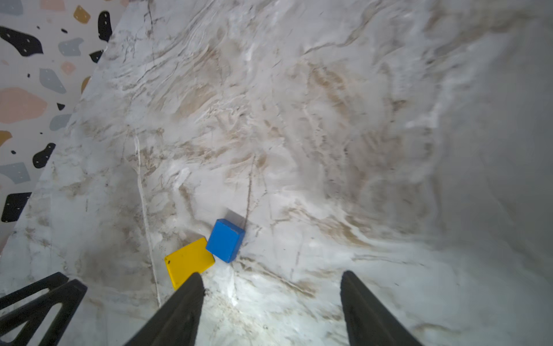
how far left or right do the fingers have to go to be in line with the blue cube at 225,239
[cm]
4.5 centimeters left

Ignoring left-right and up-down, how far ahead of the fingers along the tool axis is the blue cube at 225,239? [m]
0.082 meters

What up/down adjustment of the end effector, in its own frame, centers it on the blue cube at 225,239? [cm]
5.5 centimeters down

